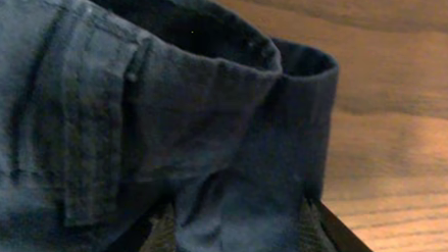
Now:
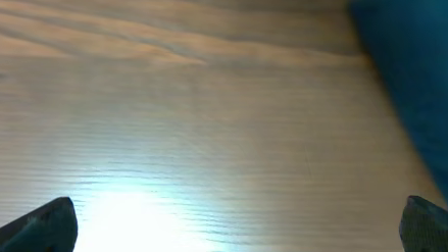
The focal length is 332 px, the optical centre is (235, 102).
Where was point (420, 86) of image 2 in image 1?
out of view
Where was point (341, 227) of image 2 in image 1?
out of view
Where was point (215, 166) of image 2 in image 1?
out of view
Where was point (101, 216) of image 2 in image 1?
out of view
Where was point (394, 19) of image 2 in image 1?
out of view
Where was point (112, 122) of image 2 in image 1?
out of view
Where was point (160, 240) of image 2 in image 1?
out of view
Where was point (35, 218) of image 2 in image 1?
on the gripper
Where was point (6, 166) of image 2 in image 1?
out of view
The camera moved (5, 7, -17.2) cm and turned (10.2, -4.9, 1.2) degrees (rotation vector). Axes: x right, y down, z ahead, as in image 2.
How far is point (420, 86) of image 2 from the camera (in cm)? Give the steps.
In image 1: out of view, so can't triangulate
Depth ≈ 27.8 cm
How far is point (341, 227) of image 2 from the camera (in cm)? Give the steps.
In image 1: out of view, so can't triangulate
Depth ≈ 27.9 cm
